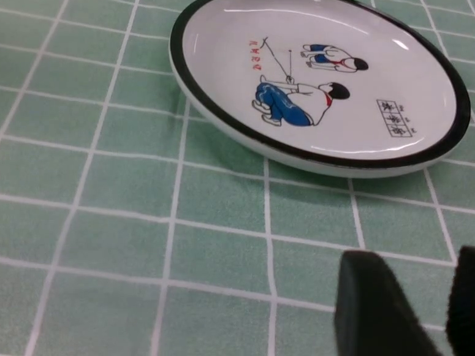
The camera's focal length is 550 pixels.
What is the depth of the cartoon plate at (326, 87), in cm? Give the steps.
Physical size ≈ 19.3 cm
Edges: (172, 31), (465, 132)
Size in the image = sqrt((465 - 172)^2 + (132 - 31)^2) = 310 px
Distance = focal length * physical size / size in the image = 550 * 19.3 / 310 = 34.2 cm
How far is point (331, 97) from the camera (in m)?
0.37
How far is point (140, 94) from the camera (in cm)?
34.6
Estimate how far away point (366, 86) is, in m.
0.39
